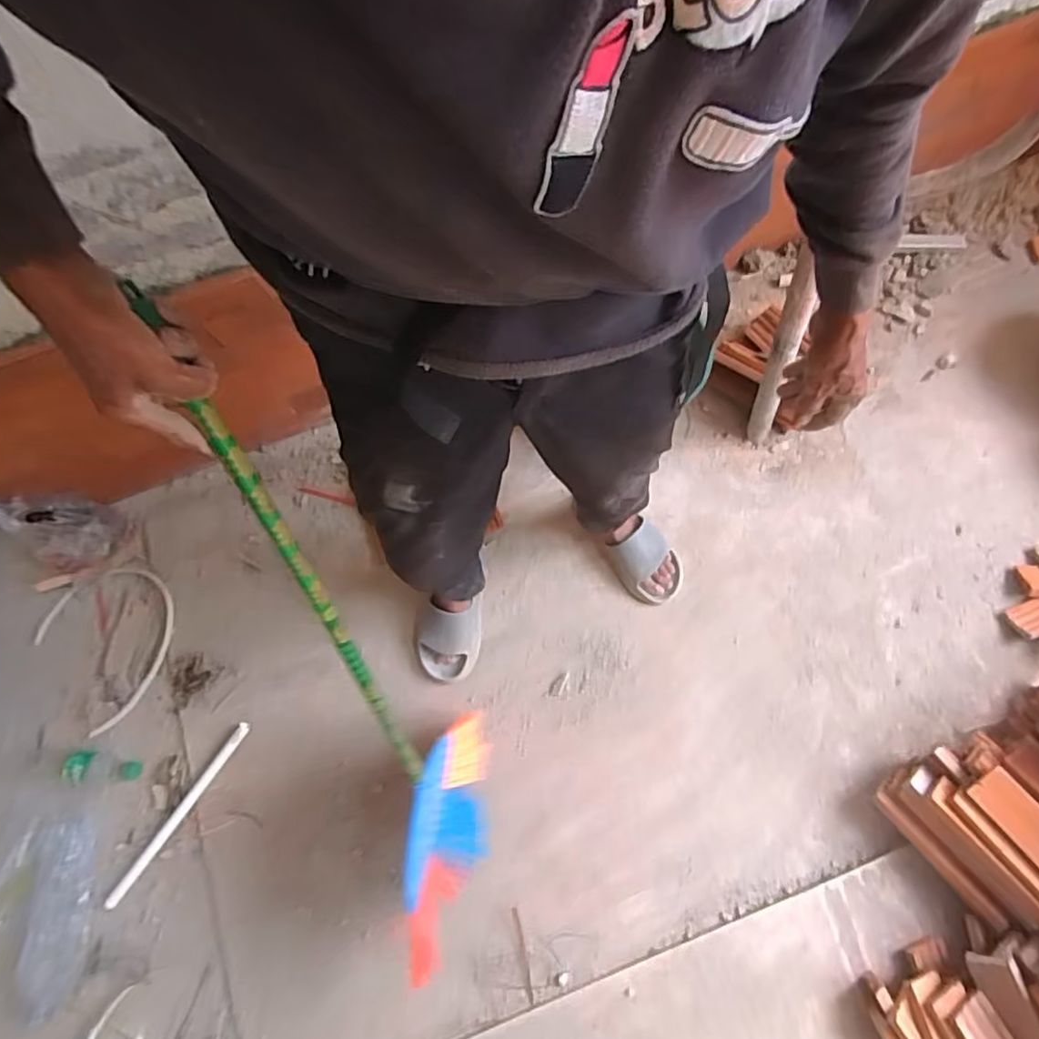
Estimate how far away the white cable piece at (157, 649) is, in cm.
122.5
